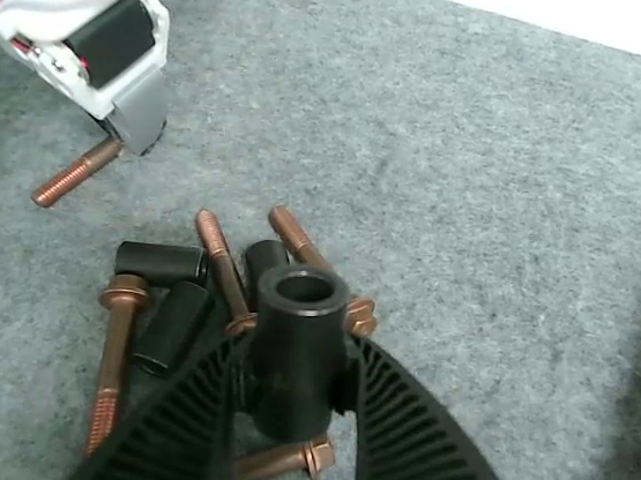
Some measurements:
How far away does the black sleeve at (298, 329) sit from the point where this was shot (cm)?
About 10.6 centimetres
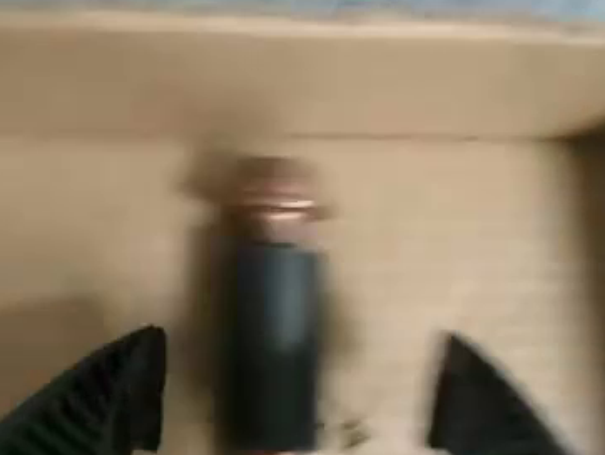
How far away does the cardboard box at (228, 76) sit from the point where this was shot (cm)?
About 11.9 centimetres
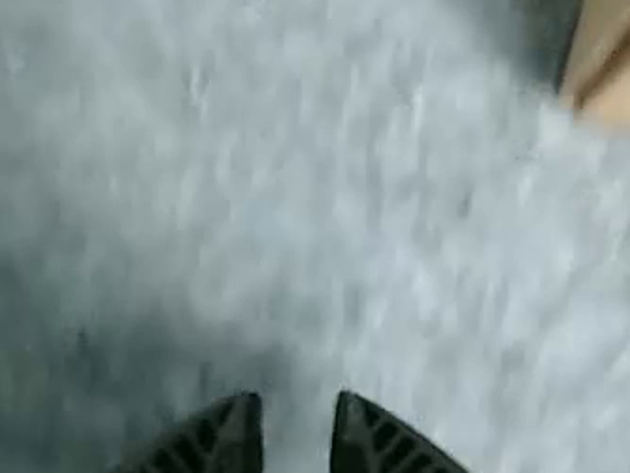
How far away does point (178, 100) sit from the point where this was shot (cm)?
About 14.4 centimetres
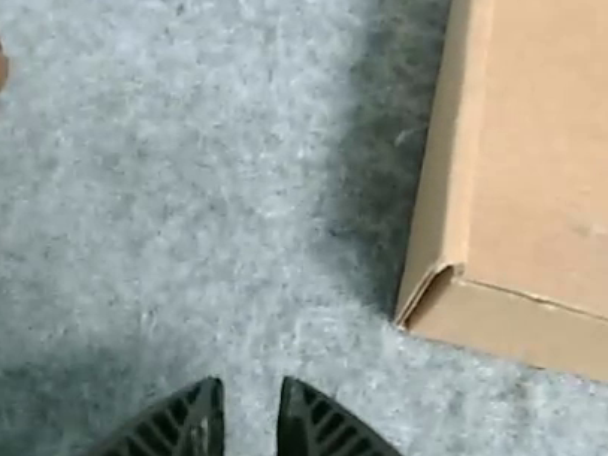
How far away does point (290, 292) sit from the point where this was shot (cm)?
About 17.0 centimetres
